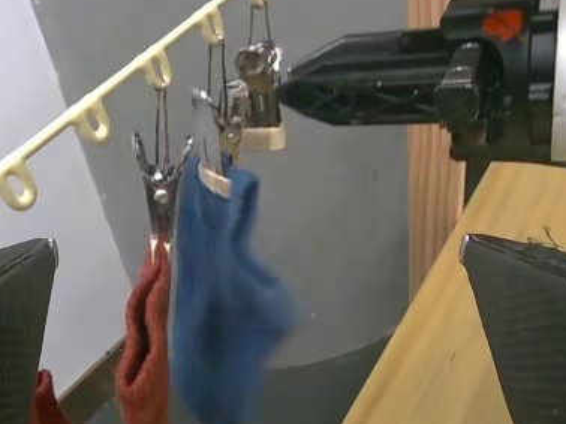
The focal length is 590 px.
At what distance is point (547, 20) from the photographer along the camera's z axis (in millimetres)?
197

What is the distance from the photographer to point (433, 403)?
381 millimetres

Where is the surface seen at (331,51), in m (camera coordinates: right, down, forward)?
(0.017, -0.062, 0.228)

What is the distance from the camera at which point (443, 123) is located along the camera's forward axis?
0.200 meters

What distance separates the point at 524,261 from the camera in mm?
93

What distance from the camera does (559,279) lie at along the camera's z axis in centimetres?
8.3

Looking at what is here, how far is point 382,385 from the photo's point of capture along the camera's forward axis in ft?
1.294

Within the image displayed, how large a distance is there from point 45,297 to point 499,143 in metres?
0.166

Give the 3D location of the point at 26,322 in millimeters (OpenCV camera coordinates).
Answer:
(-39, 17, 85)

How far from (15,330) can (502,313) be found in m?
0.075

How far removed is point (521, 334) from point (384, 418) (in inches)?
11.93

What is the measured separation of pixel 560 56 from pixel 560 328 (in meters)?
0.137

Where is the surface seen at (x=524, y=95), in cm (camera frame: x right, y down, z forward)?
(7.8, -3.8, 20.1)

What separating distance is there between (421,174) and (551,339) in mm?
467

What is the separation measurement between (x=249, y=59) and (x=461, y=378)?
264 millimetres

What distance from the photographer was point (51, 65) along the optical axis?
3.282 feet

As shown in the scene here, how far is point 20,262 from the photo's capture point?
86 millimetres

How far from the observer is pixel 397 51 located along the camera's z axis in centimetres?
21.6
